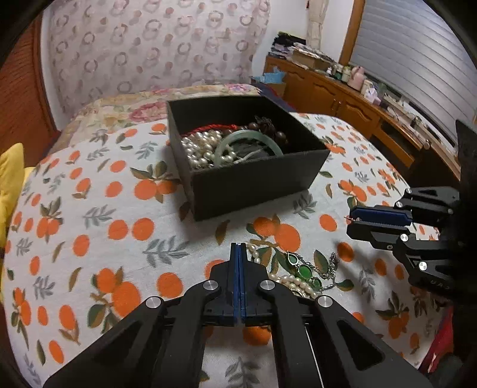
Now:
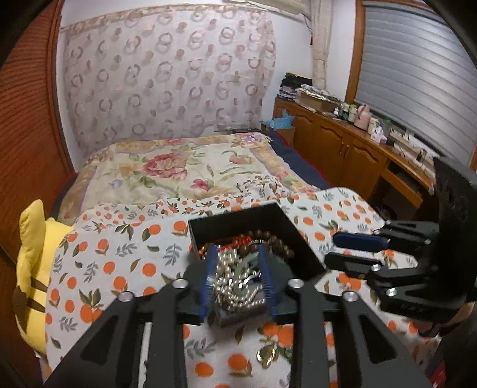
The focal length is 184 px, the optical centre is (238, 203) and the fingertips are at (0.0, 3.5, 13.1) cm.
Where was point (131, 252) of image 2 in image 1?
[102, 155]
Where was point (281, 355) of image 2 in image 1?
[282, 264]
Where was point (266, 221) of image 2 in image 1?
[255, 111]
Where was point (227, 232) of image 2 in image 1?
[212, 120]
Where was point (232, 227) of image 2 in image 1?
[217, 115]
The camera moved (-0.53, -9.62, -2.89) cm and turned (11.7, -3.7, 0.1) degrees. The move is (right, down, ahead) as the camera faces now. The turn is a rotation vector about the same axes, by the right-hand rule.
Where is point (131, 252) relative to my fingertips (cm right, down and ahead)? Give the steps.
Same point in image 1: (102, 155)
Lens distortion: too large to triangulate
Estimated depth ~ 23.4 cm
Right of the camera ~ -16.0 cm
Down from the camera ~ 7.3 cm
From the fingertips = (right, down, depth) - fingertips = (-16.0, 7.3, 23.4) - (0.0, 3.5, 13.1) = (-16.0, 3.8, 10.3) cm
If I closed now, would that point be between the fingertips? no
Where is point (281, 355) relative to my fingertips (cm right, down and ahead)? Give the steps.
Same point in image 1: (282, 264)
Lens distortion: too large to triangulate
Estimated depth ~ 15.1 cm
Right of the camera ~ 4.9 cm
Down from the camera ~ 17.2 cm
From the fingertips = (right, down, depth) - fingertips = (4.9, 17.2, 15.1) - (0.0, 3.5, 13.1) = (4.9, 13.7, 2.0) cm
If I closed now, would that point be between the fingertips? no
